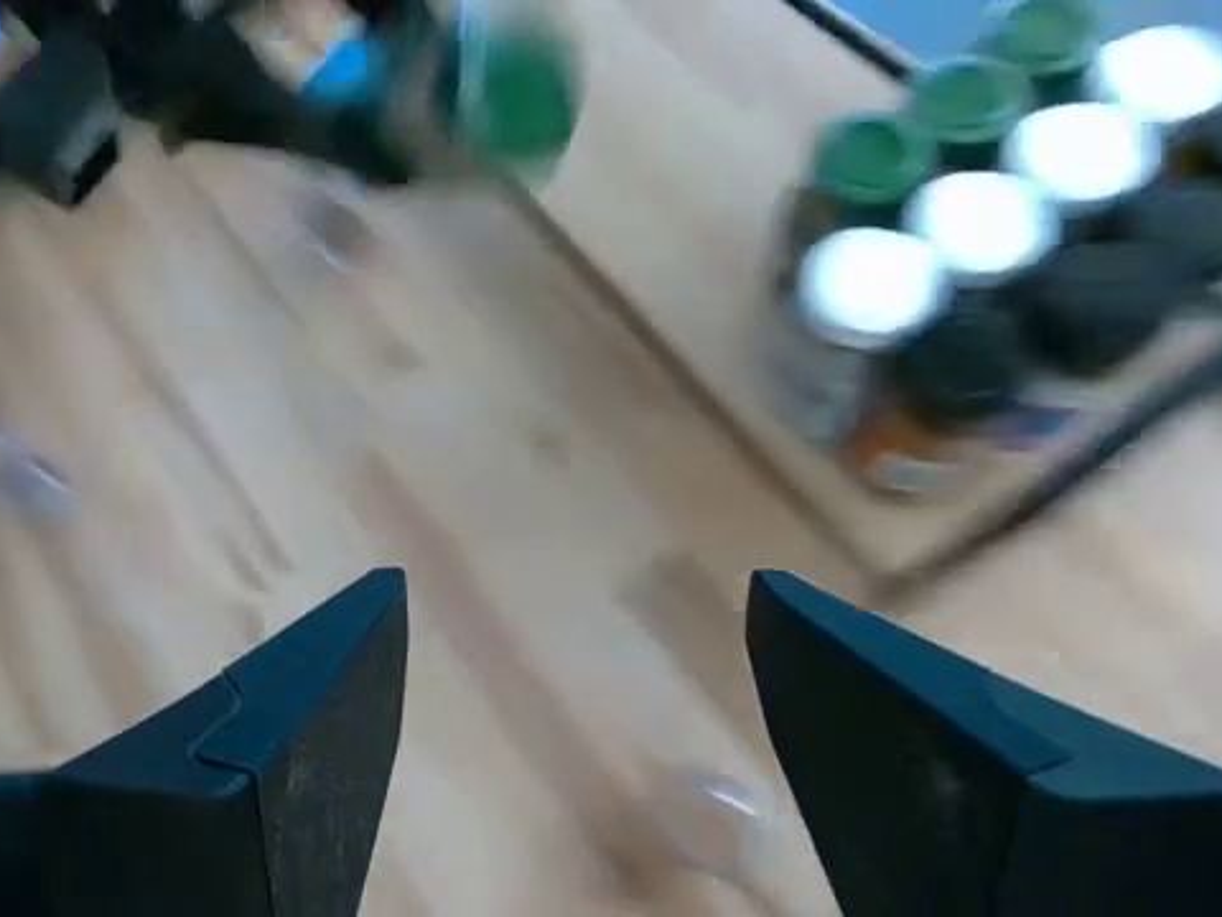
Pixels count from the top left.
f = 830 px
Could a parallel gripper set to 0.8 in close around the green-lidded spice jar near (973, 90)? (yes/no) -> No
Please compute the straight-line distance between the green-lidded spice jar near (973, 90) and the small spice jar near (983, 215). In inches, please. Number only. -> 2.4
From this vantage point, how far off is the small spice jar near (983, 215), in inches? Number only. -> 12.0
